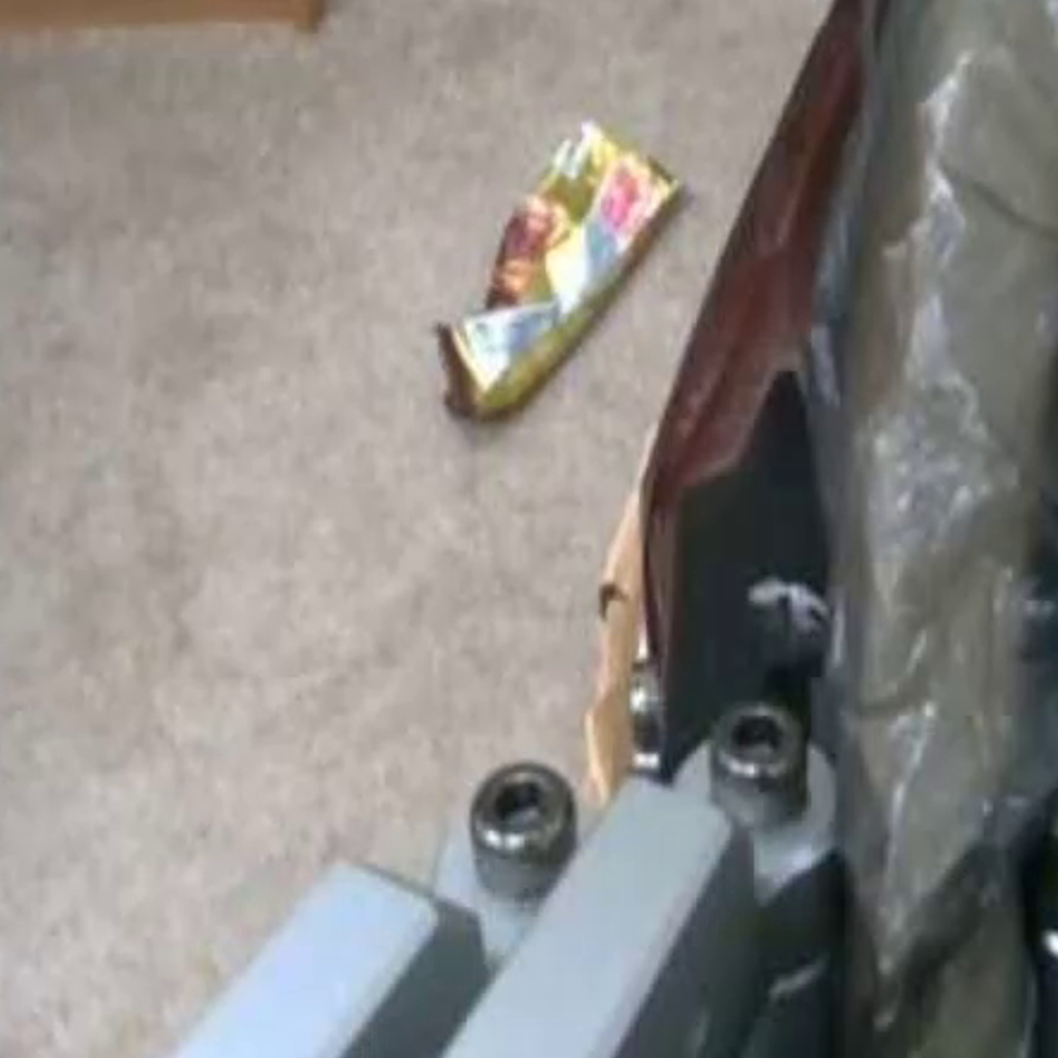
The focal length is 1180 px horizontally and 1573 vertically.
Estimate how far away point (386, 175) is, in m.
0.776
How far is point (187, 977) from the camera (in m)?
0.475
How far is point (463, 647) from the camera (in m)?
0.564
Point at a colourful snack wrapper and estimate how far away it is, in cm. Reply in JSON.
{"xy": [580, 228], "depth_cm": 70.6}
